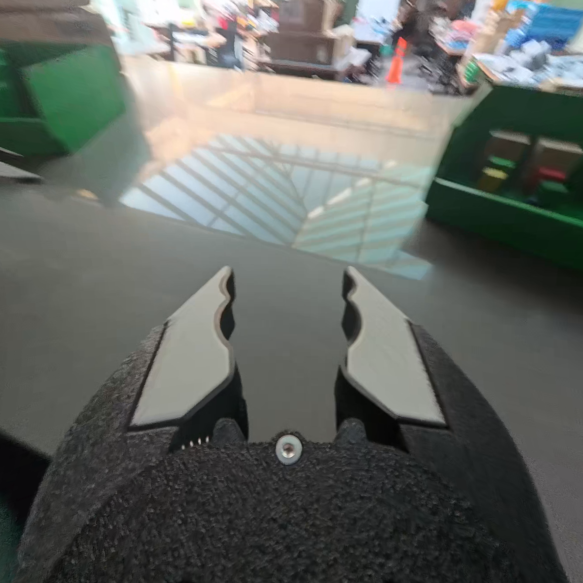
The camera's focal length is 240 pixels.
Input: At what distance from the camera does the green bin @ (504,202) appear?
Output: roughly 25.1 centimeters
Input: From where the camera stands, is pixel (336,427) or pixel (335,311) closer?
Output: pixel (336,427)
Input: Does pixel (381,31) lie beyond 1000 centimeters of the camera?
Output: no
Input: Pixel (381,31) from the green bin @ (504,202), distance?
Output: roughly 673.2 centimeters
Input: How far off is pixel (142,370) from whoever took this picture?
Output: roughly 7.3 centimeters
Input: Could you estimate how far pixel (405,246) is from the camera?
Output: roughly 28.3 centimeters
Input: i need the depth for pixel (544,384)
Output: roughly 18.4 centimeters
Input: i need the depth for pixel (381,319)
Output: roughly 9.4 centimeters
